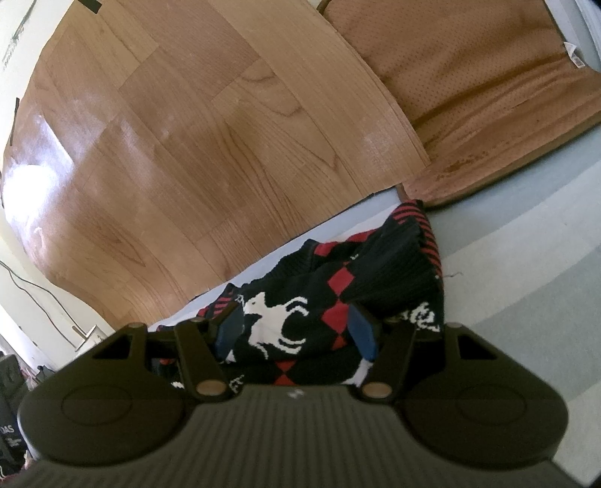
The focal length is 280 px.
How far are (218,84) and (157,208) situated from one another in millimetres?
206

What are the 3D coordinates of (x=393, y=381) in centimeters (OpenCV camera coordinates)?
(2.2, 3.2, 5.9)

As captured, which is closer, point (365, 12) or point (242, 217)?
point (365, 12)

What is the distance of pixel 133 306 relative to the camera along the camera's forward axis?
517mm

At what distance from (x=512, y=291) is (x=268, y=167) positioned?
0.297 metres

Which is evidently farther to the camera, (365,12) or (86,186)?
(86,186)

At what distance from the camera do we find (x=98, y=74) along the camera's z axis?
0.266 metres

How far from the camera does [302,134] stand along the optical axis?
1.027 ft

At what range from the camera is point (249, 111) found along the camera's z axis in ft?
0.996

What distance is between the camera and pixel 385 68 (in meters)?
0.252

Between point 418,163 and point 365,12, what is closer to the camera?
point 365,12

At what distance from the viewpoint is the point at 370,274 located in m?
0.161

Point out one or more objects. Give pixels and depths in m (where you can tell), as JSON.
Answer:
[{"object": "knit", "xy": [301, 297]}, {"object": "striped bed", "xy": [526, 244], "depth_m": 0.128}, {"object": "wood floor", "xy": [210, 124], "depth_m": 0.315}]

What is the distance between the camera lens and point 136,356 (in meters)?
0.064

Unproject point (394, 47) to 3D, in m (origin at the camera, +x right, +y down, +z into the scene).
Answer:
(0.101, -0.212, 0.237)

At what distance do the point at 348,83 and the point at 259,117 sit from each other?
0.361ft

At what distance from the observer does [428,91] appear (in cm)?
25.2

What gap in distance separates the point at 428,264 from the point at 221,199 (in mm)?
300
